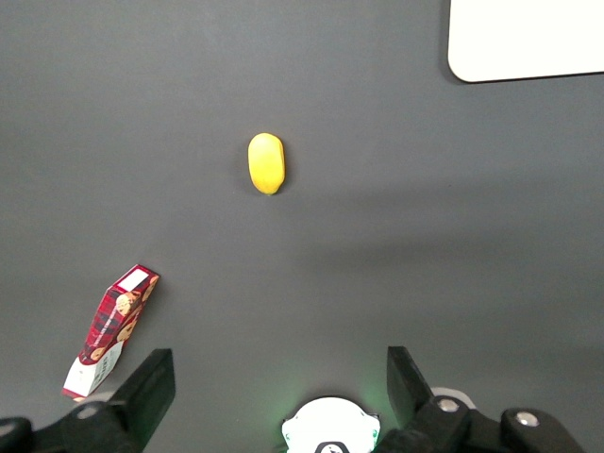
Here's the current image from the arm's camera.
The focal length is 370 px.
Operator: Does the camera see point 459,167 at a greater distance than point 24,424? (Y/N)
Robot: Y
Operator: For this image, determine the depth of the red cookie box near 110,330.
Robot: 19.3 inches
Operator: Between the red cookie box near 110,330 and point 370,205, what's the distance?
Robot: 15.3 inches
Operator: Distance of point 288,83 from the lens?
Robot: 17.4 inches
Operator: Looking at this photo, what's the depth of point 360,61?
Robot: 17.1 inches
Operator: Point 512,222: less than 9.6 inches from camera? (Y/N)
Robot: N
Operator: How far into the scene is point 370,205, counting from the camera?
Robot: 19.6 inches
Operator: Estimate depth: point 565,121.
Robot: 17.9 inches
